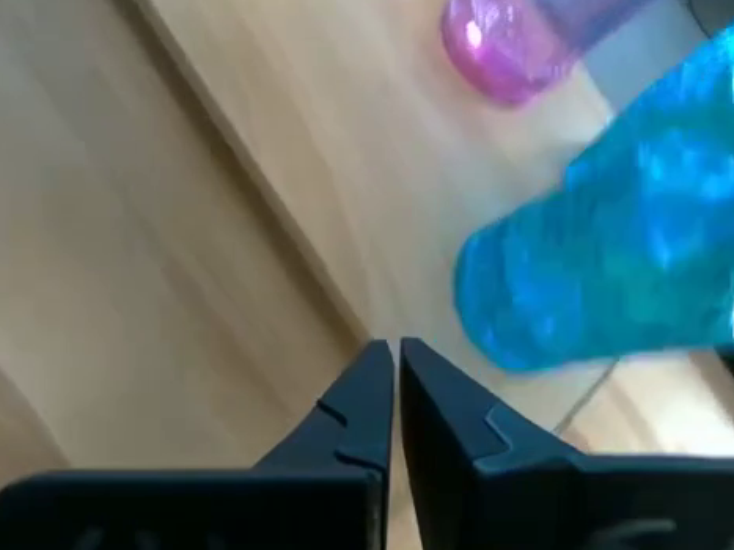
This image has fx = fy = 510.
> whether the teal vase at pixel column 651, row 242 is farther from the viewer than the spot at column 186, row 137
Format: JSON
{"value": false}
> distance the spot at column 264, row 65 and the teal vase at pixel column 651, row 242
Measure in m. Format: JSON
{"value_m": 0.151}
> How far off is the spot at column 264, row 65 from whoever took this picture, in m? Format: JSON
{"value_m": 0.198}
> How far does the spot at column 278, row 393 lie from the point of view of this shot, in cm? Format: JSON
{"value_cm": 20.9}
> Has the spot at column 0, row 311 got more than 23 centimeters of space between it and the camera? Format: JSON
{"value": false}
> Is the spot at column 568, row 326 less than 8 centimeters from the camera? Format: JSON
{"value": false}
